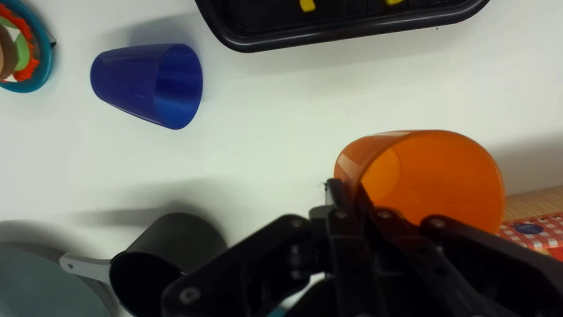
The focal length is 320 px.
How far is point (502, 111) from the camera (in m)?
0.314
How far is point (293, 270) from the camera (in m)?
0.124
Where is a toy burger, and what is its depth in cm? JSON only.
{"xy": [26, 43], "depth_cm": 30.9}
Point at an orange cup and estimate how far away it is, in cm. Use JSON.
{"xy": [427, 173], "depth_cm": 20.1}
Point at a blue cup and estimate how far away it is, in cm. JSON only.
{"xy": [147, 76], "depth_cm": 26.4}
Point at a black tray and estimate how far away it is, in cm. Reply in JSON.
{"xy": [255, 25], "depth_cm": 29.9}
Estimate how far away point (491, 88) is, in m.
0.306
